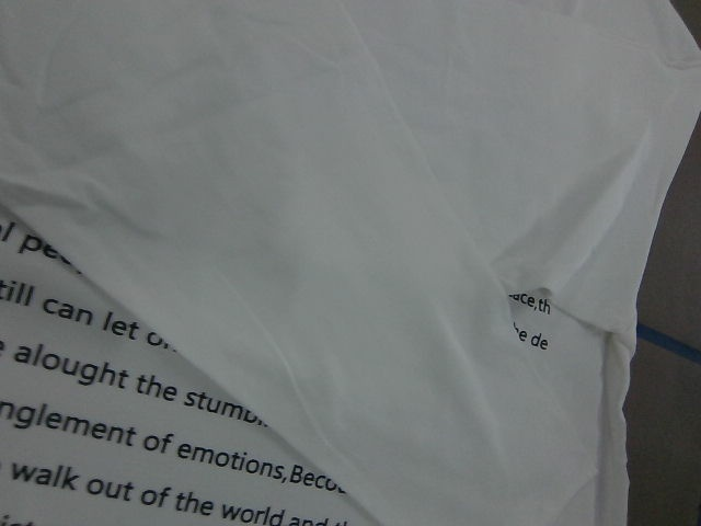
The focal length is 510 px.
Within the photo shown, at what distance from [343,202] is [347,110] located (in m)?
0.050

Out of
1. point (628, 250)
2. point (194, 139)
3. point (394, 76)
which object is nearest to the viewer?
point (194, 139)

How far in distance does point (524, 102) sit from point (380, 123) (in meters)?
0.108

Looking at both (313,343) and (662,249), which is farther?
(662,249)

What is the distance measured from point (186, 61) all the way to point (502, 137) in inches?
7.44

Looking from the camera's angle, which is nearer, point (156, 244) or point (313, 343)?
point (156, 244)

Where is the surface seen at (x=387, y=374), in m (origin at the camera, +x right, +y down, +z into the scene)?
(0.019, 0.058, 0.274)

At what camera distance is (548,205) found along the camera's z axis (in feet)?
1.081

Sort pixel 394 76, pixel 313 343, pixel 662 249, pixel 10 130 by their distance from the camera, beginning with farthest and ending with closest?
pixel 662 249 > pixel 394 76 > pixel 313 343 > pixel 10 130

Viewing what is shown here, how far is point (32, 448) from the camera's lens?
20.7 cm

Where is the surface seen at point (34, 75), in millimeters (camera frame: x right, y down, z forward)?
(-131, -79, 209)

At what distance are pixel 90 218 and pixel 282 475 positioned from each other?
5.85 inches

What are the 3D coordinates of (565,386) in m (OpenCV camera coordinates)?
(0.140, 0.079, 0.333)

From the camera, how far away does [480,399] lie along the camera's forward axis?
30.0 cm

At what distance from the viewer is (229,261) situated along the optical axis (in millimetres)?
242

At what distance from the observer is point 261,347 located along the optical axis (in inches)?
9.70

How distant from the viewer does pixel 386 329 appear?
27.5 centimetres

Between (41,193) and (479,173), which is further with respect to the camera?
(479,173)

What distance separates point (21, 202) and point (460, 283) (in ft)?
0.724

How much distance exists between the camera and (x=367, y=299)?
272mm

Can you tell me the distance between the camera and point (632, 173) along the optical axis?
0.364 metres

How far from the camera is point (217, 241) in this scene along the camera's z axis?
24.0 centimetres

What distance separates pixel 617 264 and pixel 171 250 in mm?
293
